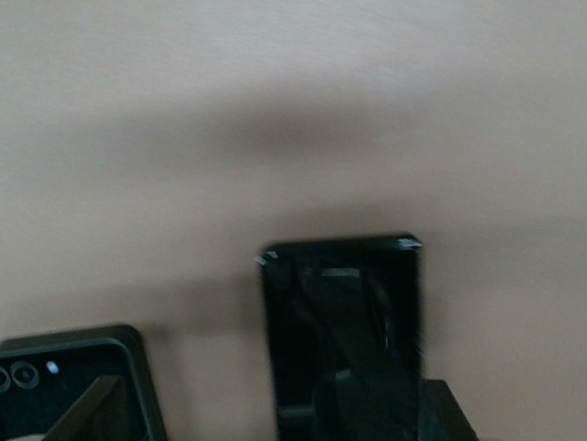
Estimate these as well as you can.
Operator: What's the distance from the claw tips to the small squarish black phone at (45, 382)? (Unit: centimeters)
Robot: roughly 12.6 centimeters
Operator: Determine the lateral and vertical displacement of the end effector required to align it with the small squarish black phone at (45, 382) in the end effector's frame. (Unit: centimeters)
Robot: left: 10.8 centimeters and down: 2.5 centimeters
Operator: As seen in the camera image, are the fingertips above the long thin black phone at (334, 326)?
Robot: no
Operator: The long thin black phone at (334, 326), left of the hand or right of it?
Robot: right
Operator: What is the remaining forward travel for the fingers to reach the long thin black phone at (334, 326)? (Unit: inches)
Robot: roughly 2.3 inches
